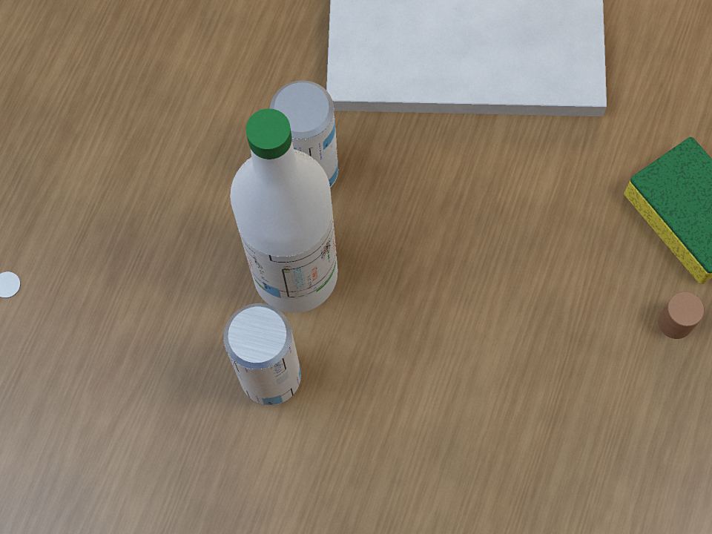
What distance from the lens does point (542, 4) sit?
3.939 ft

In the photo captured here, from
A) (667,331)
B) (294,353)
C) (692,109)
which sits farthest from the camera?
(692,109)

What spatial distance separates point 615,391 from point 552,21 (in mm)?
352

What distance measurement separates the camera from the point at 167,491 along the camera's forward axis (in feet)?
3.54

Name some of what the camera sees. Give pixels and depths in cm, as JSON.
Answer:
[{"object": "sponge", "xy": [679, 204], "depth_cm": 111.7}, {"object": "cylinder", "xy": [681, 314], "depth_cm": 108.0}]

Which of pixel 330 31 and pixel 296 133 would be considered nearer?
pixel 296 133

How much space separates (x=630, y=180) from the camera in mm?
1129

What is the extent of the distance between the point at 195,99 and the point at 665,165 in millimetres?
436

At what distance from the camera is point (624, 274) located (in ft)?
3.73

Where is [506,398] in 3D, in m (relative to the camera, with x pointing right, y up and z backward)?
(0.130, -0.114, -1.101)

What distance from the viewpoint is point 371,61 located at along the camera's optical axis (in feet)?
3.88

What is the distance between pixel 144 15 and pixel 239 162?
18.1 cm

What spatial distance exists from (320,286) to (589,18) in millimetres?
370

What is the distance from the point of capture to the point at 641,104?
1189 millimetres

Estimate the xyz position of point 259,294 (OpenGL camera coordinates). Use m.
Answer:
(-0.086, -0.025, -1.135)

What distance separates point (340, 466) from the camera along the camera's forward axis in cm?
108.4

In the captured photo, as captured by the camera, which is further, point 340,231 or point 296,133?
point 340,231

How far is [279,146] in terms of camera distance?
85.4 cm
